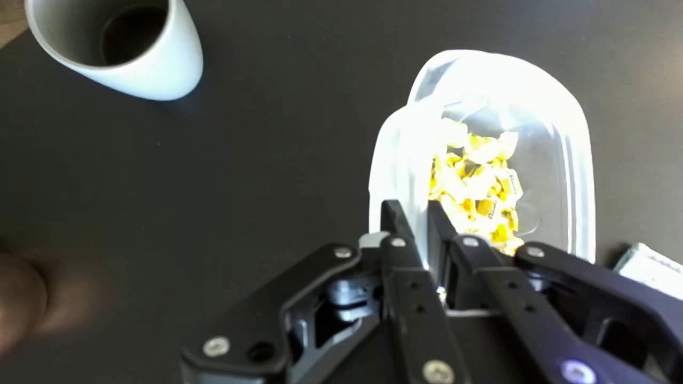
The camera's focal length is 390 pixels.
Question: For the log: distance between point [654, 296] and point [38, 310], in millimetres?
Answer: 405 millimeters.

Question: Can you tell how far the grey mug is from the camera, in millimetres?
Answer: 266 millimeters.

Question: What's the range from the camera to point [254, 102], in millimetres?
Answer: 358 millimeters.

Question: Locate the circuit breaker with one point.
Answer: This photo doesn't show any circuit breaker.

